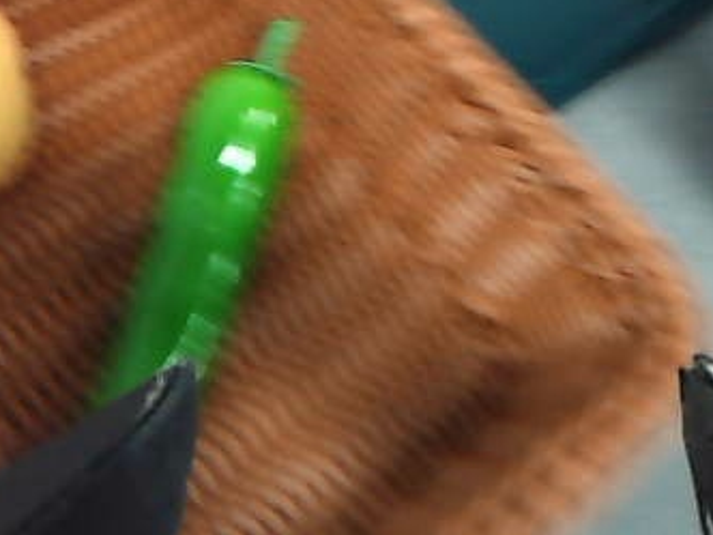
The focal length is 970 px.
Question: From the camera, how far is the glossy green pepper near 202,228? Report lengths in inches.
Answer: Around 10.9 in

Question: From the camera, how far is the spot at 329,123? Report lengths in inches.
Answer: Around 12.6 in

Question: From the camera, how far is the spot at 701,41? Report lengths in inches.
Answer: Around 13.6 in

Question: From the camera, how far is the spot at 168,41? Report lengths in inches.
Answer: Around 13.3 in

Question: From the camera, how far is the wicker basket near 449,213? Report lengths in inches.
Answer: Around 11.6 in

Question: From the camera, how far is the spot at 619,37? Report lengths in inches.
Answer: Around 13.6 in

